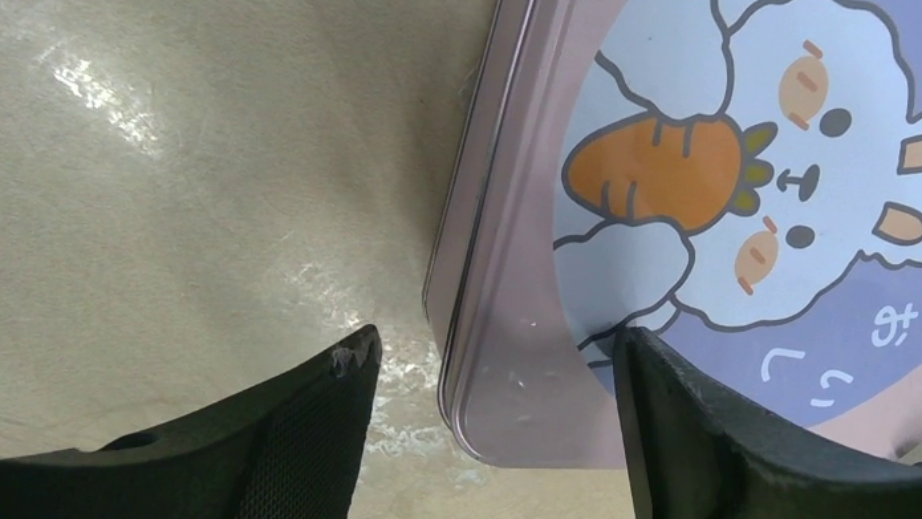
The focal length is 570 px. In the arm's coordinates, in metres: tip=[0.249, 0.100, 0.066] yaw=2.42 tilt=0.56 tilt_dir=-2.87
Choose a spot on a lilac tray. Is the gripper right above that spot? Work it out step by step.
Lilac tray: at (775, 175)
Where the gripper would land: (509, 338)
Error right in the image ≈ 0.071 m
Error up in the image ≈ 0.041 m
Image right, in the arm's axes = (cos(yaw), sin(yaw)) = (cos(2.42), sin(2.42)) = (-0.751, 0.661)
Image up, in the arm's axes = (-sin(yaw), cos(yaw)) = (-0.661, -0.751)
Move = error right * image right + error up * image up = 0.071 * (-0.751, 0.661) + 0.041 * (-0.661, -0.751) = (-0.080, 0.016) m
New position = tip + move = (0.249, 0.100) + (-0.080, 0.016) = (0.169, 0.116) m
Length of the move = sqrt((-0.080)^2 + 0.016^2) = 0.082 m
Lined up (within 0.02 m)? 0.082 >= 0.02, so no
